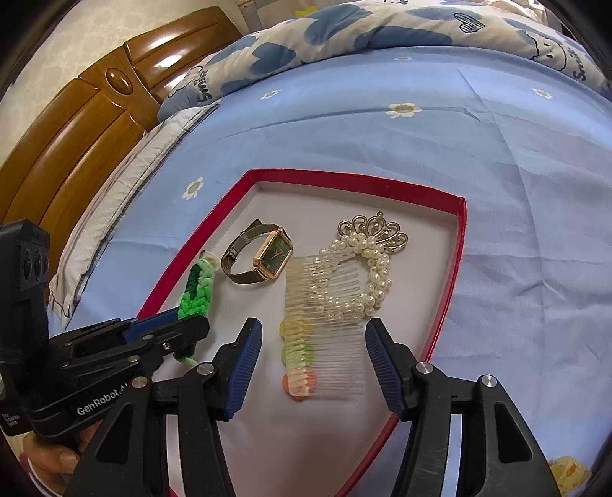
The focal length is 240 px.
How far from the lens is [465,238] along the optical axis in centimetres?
13.9

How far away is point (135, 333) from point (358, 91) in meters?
0.423

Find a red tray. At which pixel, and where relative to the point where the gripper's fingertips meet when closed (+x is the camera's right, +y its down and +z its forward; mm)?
[457, 260], offset (77, -38, -20)

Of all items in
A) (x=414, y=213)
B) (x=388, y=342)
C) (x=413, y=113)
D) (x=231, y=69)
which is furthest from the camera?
(x=231, y=69)

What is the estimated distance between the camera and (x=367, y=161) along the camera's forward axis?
21.0cm

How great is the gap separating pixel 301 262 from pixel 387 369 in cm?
9.7

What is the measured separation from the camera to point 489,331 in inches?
4.14

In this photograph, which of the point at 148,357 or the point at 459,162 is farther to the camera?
the point at 459,162

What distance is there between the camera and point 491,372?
9.3cm

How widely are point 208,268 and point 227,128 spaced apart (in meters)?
0.381

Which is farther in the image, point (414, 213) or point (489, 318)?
point (414, 213)

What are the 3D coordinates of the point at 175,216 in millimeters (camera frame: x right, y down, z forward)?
(-194, -66, 294)

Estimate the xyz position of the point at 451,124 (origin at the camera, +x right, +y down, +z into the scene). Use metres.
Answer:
(0.159, -0.157, 0.198)

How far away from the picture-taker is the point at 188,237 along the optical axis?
0.831 ft

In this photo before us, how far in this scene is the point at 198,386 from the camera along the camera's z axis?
0.215ft

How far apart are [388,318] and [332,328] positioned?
0.035 metres

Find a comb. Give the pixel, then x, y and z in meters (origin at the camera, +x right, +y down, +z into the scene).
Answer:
(325, 328), at (0.009, 0.041, 0.141)

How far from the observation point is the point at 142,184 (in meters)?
0.454

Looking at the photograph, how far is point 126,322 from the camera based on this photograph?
0.458 ft
